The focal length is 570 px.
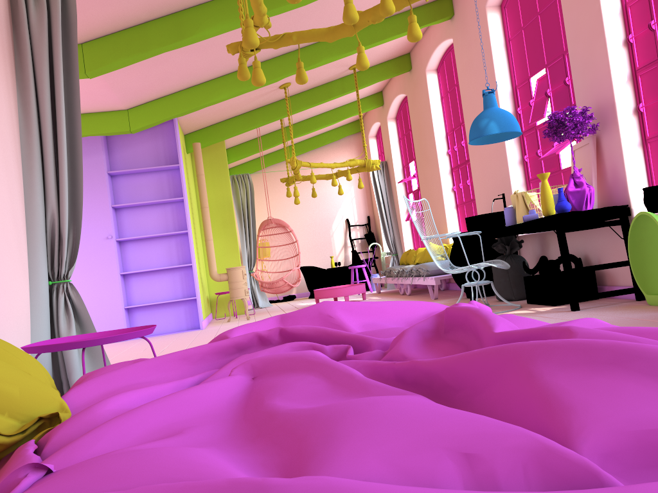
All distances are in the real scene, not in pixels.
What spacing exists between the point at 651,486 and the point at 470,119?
298 inches

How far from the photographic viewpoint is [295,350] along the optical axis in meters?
1.52

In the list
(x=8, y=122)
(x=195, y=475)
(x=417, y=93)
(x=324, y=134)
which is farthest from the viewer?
(x=324, y=134)

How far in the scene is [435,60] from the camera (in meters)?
9.03

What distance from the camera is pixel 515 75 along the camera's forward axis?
22.5 feet

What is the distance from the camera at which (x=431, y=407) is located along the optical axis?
81 centimetres

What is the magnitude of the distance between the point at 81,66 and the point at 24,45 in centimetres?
181

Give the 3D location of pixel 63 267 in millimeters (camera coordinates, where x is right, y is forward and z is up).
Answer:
(-1571, 3378, -85)

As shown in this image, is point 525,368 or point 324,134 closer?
point 525,368

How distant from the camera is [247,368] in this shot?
4.25 feet

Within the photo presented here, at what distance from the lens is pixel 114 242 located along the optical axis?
7.81m

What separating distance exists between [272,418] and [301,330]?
679 mm

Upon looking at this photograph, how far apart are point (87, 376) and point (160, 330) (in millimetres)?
6522

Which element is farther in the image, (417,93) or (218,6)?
(417,93)

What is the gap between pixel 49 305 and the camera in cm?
342

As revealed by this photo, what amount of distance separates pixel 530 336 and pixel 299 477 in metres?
0.60

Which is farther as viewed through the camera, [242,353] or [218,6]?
[218,6]

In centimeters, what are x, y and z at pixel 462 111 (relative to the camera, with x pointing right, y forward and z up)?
(200, 854, 213)

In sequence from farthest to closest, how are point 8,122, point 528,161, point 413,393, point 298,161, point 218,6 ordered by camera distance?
point 298,161
point 528,161
point 218,6
point 8,122
point 413,393

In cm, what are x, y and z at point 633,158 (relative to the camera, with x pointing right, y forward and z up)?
(260, 487, 81)

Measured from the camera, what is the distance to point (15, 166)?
3239 millimetres

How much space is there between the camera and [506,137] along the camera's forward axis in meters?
5.96

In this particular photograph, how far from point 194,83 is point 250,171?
6.18 metres
